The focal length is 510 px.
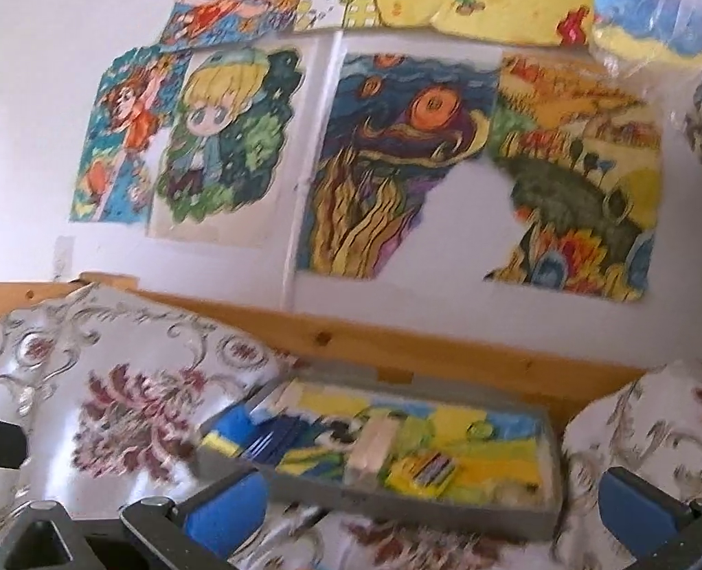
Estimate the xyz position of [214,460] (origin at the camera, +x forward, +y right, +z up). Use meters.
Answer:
(0.473, -0.138, -0.167)

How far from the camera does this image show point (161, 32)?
36.95 inches

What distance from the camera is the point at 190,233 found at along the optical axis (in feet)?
2.879

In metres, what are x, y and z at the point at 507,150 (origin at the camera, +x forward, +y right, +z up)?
(0.725, 0.227, 0.205)

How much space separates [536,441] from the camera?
57.7 cm

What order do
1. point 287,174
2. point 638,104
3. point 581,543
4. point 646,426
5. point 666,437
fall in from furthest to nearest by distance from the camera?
point 287,174 > point 638,104 > point 646,426 > point 666,437 > point 581,543

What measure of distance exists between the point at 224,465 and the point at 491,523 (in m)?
0.258

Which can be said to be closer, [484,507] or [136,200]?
[484,507]

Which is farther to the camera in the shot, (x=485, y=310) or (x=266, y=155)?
(x=266, y=155)

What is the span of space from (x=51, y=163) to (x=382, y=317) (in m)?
0.855

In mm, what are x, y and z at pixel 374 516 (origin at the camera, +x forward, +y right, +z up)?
(428, 17, -206)

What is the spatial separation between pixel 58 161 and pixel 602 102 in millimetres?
1090

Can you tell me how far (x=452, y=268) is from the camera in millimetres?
743

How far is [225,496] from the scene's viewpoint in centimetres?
10.6

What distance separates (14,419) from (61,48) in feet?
3.325

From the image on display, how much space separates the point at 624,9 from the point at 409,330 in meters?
0.630

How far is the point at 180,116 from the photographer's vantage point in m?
0.903

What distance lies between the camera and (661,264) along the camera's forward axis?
651 mm

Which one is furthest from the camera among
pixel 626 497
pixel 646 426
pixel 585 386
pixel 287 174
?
pixel 287 174

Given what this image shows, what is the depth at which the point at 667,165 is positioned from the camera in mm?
651

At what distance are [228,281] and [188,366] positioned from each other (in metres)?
0.267

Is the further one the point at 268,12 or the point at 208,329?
the point at 268,12

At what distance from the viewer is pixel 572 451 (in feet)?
1.559
